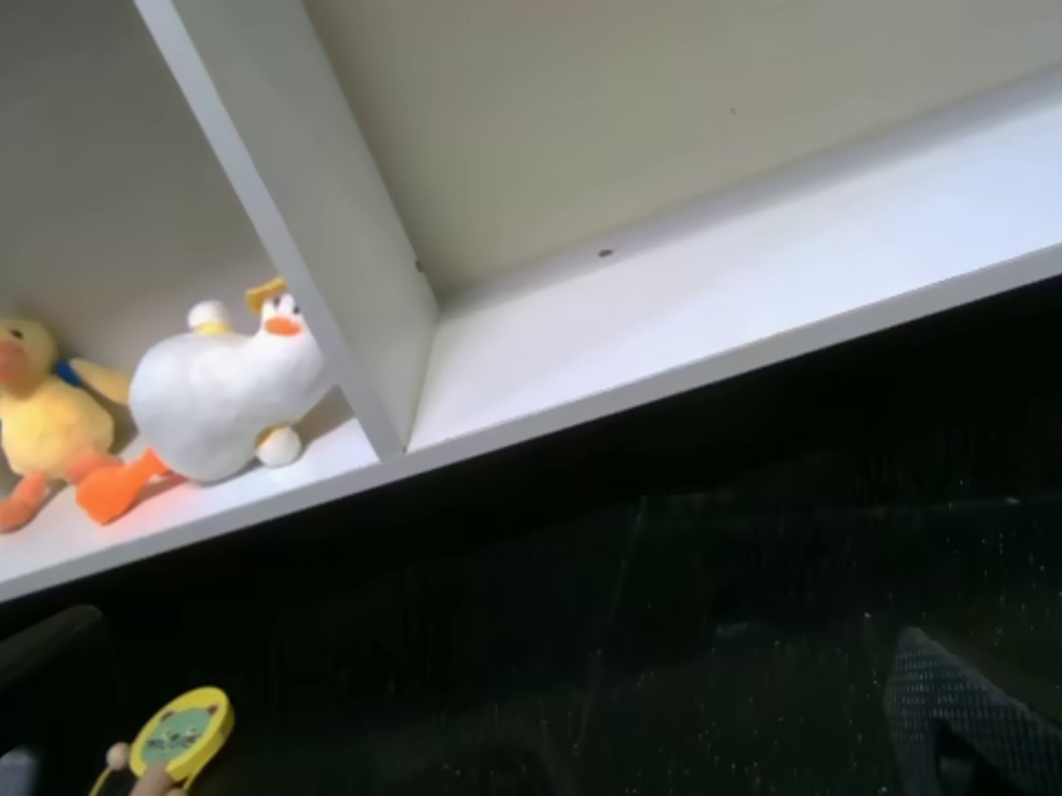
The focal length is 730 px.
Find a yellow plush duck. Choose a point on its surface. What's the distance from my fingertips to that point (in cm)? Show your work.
Where the fingertips would meet: pixel (463, 627), depth: about 9.9 cm
Yellow plush duck: pixel (49, 419), depth: about 44.5 cm
Ahead = object depth - fingertip depth = 44.5 - 9.9 = 34.6 cm
Right of the fingertips: about -25.4 cm
Down from the fingertips: about -2.2 cm
Straight-line distance = sqrt(ahead^2 + right^2 + down^2) = sqrt(34.6^2 + (-25.4)^2 + (-2.2)^2) = 43.0 cm
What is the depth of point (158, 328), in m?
0.47
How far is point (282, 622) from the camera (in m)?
0.41
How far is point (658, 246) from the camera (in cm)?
41.6
